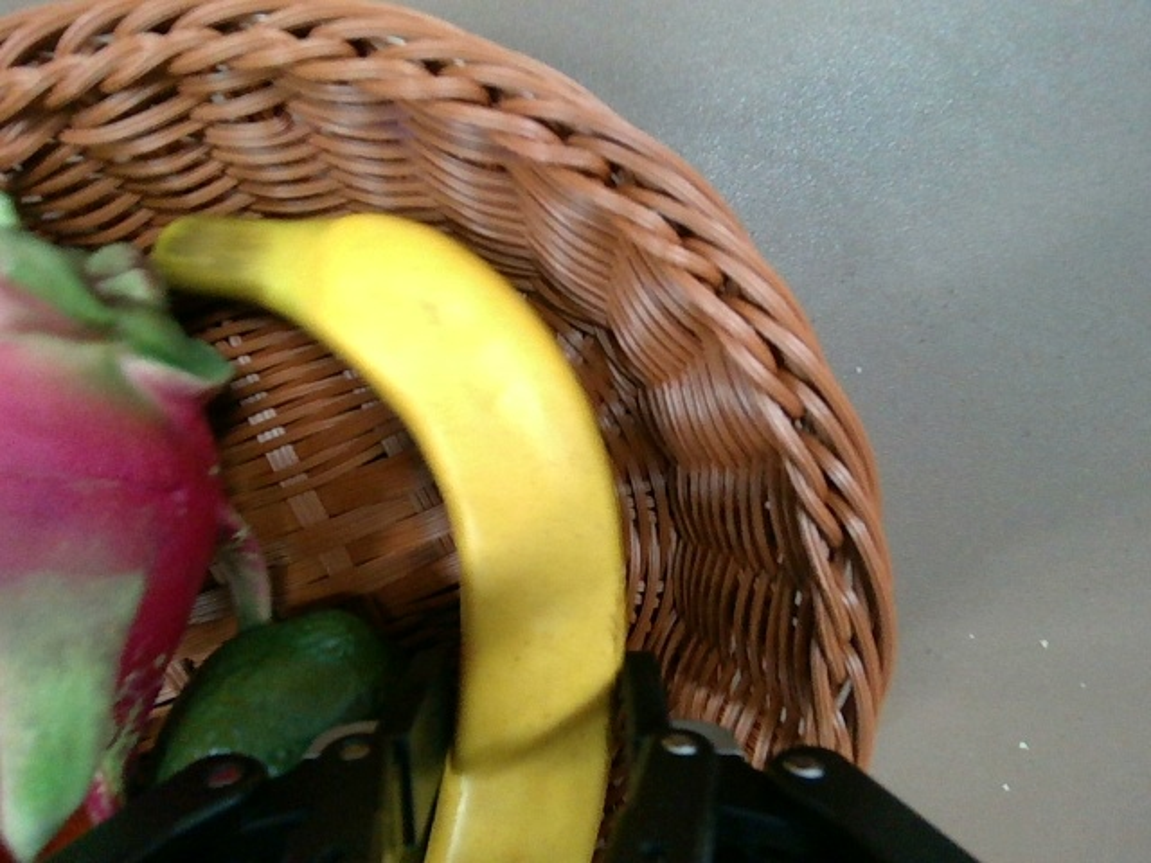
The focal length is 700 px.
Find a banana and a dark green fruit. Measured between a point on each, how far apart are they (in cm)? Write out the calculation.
Banana: at (511, 520), depth ≈ 13.7 cm
Dark green fruit: at (279, 694), depth ≈ 13.9 cm
Difference in the image plane ≈ 5.9 cm
Depth difference = 13.9 − 13.7 = 0.2 cm
Straight-line distance = √(difference in the image plane² + depth difference²) = √(5.9² + 0.2²) = 5.9 cm
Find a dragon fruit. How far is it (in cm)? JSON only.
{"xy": [92, 502], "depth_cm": 10.9}
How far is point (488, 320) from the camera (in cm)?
13.6
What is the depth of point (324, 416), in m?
0.17
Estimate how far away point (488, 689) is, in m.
0.14
